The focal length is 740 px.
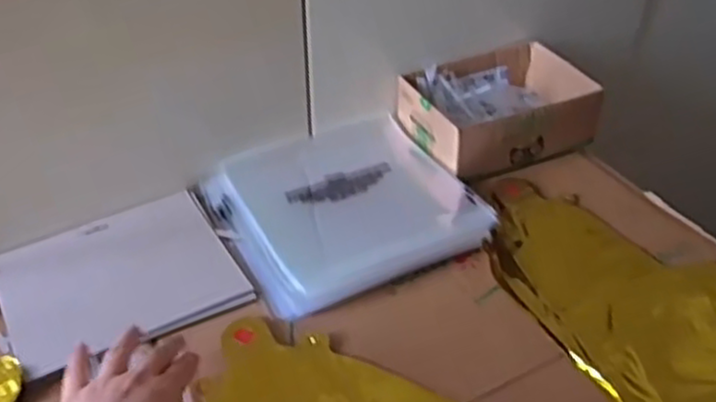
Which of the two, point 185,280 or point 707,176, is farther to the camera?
point 707,176

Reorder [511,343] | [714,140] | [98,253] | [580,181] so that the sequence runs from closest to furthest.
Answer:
[511,343] → [98,253] → [580,181] → [714,140]

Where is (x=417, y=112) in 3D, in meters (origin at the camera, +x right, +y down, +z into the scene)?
(0.063, -0.095, 0.783)

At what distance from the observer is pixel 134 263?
68.4cm

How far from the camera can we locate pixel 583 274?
0.68 m

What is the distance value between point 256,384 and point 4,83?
352 millimetres

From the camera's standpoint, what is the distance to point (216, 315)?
0.64 metres

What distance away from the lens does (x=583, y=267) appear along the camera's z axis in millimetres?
682

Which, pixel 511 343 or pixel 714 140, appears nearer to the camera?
pixel 511 343

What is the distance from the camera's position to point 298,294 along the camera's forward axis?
629 millimetres

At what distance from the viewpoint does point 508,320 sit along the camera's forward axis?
0.64m

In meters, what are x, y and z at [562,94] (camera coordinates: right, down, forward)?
(0.231, -0.120, 0.832)

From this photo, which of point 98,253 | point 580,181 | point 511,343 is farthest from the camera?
point 580,181

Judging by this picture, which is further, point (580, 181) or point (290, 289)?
point (580, 181)

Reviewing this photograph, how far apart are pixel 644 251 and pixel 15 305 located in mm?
577

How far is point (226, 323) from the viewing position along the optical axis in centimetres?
62.6

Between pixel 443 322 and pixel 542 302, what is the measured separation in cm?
8.8

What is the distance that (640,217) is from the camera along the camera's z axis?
2.426ft

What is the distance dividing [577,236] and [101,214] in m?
0.47

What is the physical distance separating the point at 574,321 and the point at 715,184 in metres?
0.88

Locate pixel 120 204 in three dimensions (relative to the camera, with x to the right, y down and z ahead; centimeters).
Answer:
(-23.9, 0.3, 74.0)

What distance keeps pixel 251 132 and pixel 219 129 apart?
35 mm

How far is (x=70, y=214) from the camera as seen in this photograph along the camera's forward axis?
0.72m
